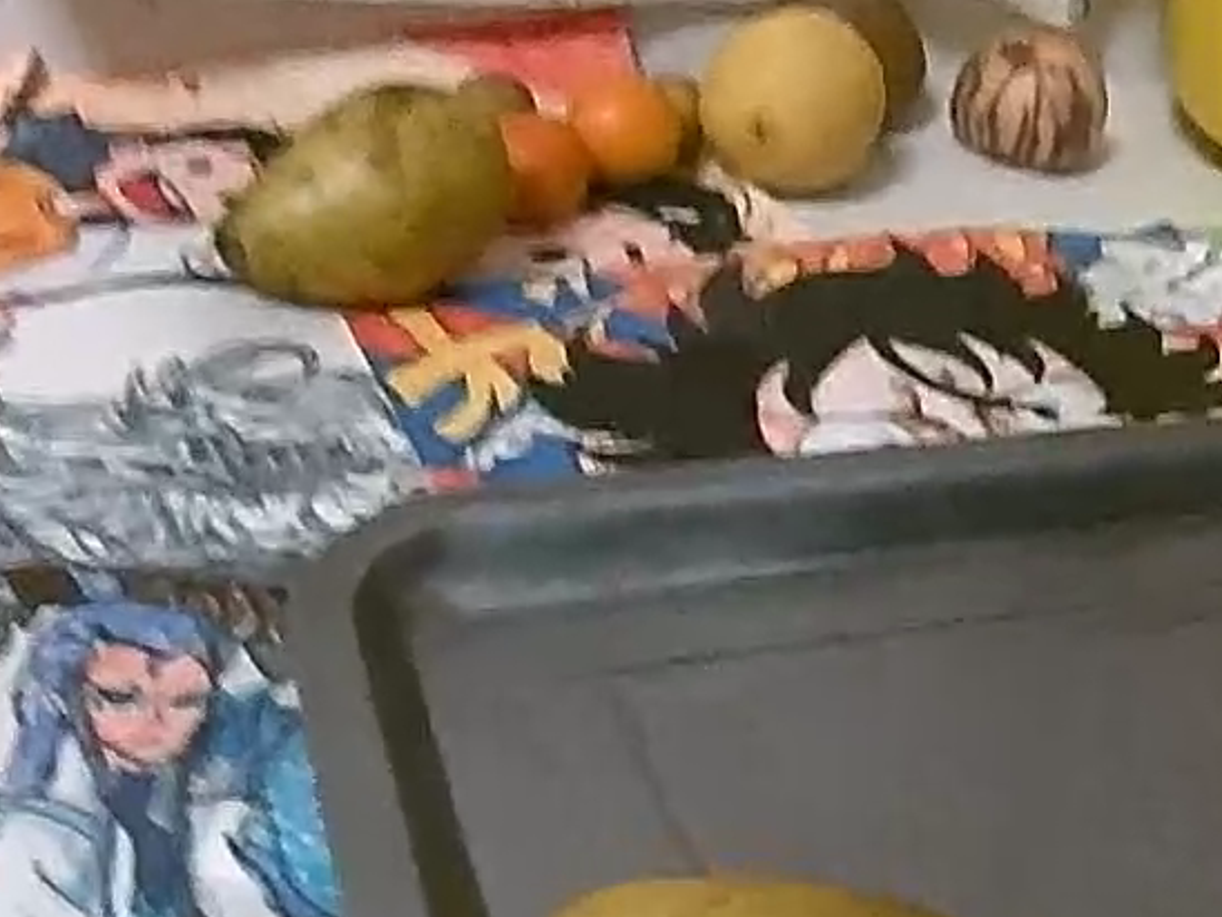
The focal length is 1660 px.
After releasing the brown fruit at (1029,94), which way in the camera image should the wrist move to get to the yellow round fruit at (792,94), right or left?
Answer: left
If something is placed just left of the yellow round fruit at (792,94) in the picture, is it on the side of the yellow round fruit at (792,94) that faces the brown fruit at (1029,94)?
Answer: no
